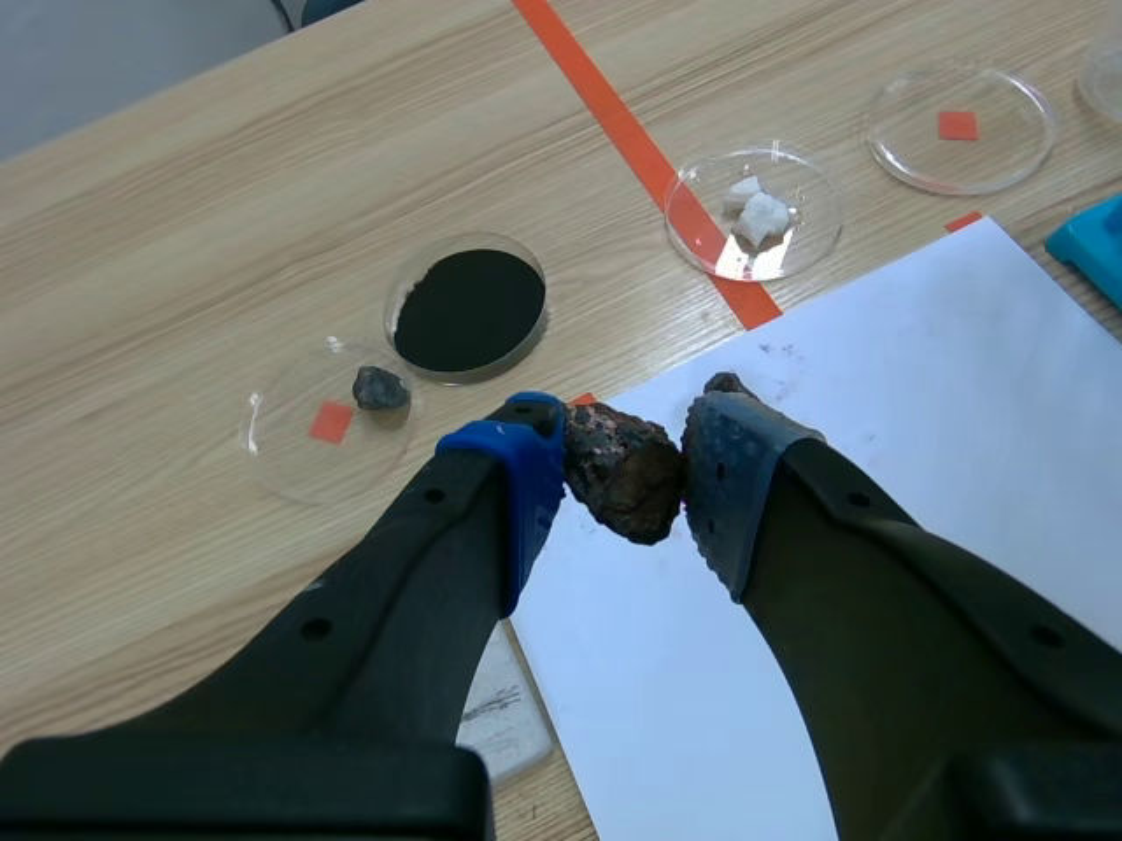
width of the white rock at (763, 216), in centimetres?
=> 2.4 cm
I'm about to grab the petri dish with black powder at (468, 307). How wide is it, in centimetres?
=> 8.9 cm
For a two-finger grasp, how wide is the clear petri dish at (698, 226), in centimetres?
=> 9.0 cm
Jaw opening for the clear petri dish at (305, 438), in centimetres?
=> 9.3 cm
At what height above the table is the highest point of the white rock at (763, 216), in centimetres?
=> 1.7 cm
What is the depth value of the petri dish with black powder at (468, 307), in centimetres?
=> 36.6 cm
